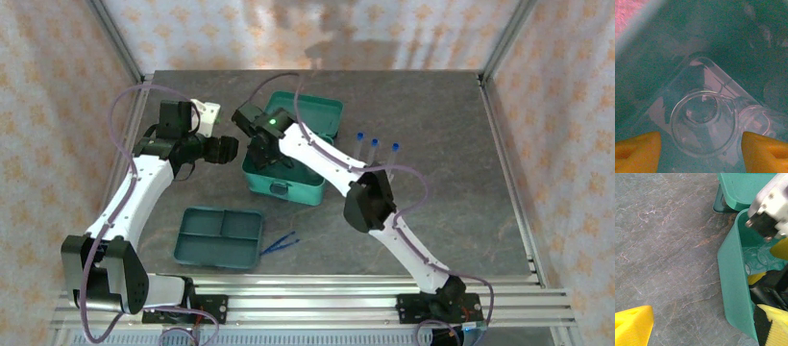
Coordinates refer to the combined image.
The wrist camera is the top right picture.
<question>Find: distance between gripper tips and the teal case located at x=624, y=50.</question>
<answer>approximately 125 millimetres</answer>
